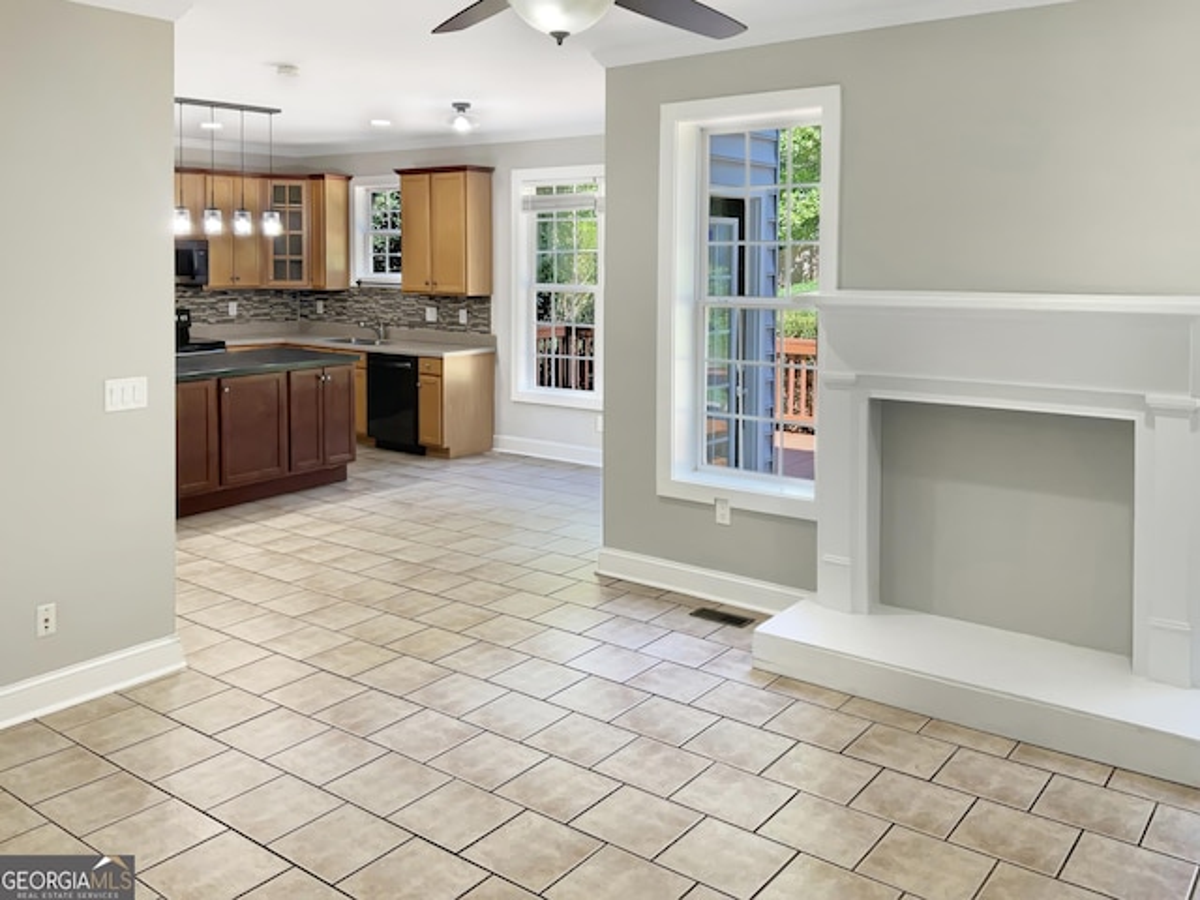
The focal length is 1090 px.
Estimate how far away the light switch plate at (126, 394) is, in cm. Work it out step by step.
Opposite edges: (104, 394), (148, 394)
Real span ≈ 15.7 cm
Apparent span = 148 − 104 = 44 px
Distance = focal length × real span / apparent span = 1090 × 15.7 / 44 = 388.9 cm
